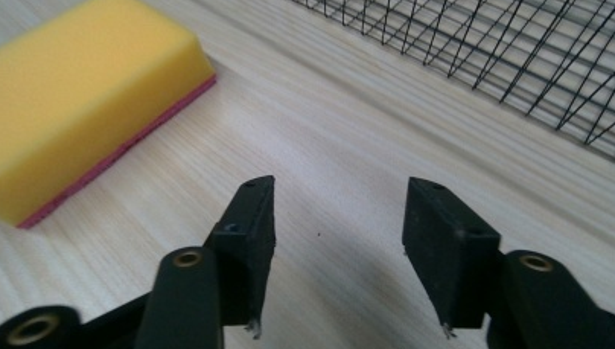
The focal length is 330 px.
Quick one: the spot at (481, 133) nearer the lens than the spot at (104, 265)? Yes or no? no
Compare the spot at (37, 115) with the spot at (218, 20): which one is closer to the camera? the spot at (37, 115)
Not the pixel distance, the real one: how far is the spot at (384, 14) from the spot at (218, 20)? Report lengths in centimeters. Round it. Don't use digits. ten centimetres
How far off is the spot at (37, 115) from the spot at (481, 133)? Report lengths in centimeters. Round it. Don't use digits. nineteen centimetres
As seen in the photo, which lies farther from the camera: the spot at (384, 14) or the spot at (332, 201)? the spot at (384, 14)
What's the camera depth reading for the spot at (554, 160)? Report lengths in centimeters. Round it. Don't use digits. fourteen centimetres
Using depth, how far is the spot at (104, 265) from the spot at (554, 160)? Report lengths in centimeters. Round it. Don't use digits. nineteen centimetres
